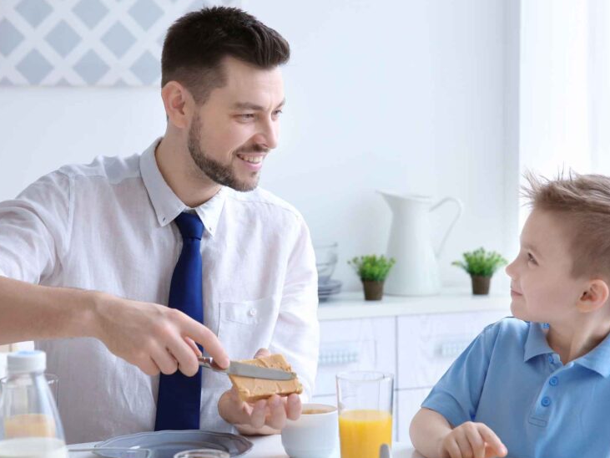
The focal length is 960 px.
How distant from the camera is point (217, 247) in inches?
82.9

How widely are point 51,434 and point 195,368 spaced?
0.86 ft

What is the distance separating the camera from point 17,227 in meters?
1.94

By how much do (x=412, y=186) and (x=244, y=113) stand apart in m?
1.83

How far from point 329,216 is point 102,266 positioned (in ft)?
5.59

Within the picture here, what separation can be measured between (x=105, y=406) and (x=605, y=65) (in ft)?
7.21

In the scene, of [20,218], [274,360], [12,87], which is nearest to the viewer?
[274,360]

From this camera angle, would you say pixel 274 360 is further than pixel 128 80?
No

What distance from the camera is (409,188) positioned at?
3.81 m

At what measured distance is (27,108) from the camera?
324 centimetres

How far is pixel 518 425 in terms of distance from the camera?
1.73 meters

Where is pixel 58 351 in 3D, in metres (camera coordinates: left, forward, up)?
(0.52, 2.03, -0.26)

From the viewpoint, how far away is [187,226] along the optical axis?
6.72 feet

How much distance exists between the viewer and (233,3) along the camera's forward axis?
3.44 m

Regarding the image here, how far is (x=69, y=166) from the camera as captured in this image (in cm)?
211

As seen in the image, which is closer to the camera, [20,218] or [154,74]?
[20,218]

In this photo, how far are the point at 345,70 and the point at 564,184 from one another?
1.97 meters

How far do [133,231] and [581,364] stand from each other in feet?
3.14

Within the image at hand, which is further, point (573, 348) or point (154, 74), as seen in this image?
point (154, 74)

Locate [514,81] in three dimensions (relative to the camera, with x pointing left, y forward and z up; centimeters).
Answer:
(-83, 384, 59)

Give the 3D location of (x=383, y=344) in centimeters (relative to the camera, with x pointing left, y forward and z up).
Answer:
(-27, 336, -40)

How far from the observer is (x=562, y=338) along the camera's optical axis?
5.89 feet

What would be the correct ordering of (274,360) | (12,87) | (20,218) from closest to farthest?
(274,360), (20,218), (12,87)
